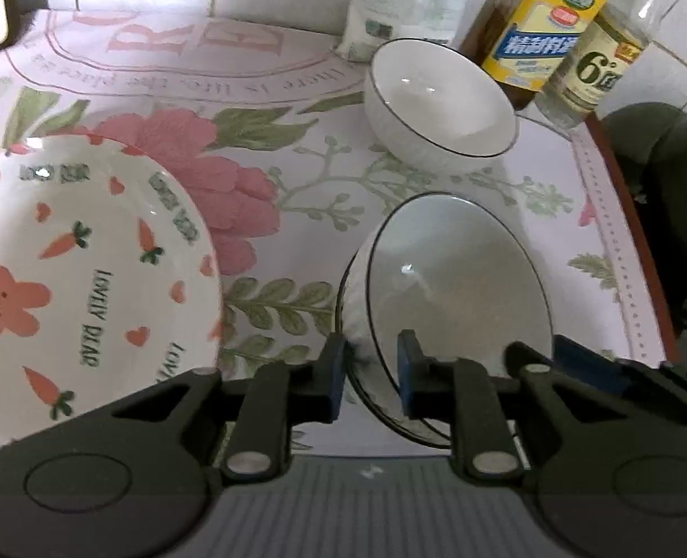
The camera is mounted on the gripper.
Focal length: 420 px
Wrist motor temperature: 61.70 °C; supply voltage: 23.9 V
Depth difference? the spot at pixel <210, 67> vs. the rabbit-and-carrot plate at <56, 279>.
Estimated 11.6 centimeters.
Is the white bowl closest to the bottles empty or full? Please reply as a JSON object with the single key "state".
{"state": "empty"}
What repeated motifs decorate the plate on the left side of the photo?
The plate is decorated with carrots and small hearts.
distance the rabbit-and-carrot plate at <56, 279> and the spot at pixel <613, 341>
Looks like 37.4 centimeters.
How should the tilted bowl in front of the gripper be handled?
It should be gripped gently by its wall and lifted slowly so that it neither slips nor chips.
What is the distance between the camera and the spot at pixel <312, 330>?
Maybe 22.5 centimeters.
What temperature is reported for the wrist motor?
The wrist motor temperature is reported as 61.70 °C.
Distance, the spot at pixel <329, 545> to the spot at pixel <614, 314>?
About 33.1 centimeters apart.
